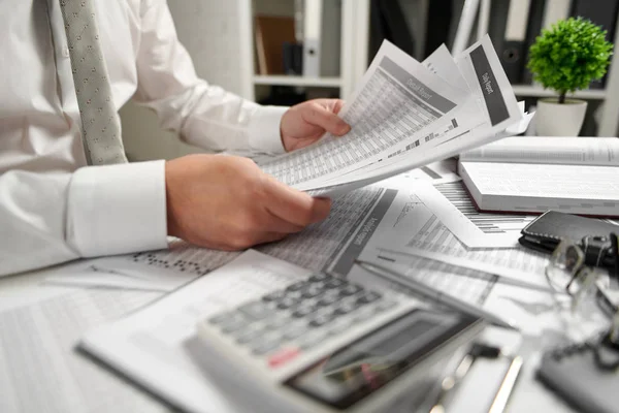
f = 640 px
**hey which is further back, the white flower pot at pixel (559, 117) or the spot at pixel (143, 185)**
white flower pot at pixel (559, 117)

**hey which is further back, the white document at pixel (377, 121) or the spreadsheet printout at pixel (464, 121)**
white document

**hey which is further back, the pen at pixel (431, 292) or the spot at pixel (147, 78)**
spot at pixel (147, 78)

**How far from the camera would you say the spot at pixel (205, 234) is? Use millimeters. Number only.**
589

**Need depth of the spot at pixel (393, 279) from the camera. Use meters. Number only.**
0.529

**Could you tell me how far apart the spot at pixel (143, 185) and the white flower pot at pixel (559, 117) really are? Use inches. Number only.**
26.2

